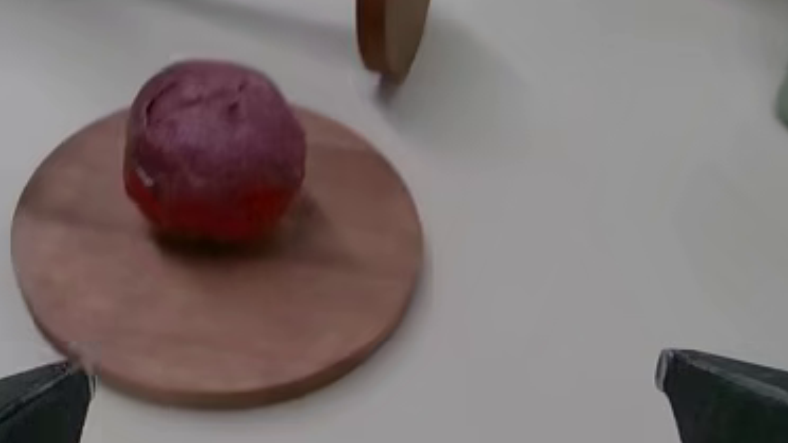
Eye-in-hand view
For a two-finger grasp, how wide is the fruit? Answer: roughly 55 millimeters
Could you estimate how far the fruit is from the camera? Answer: roughly 252 millimeters
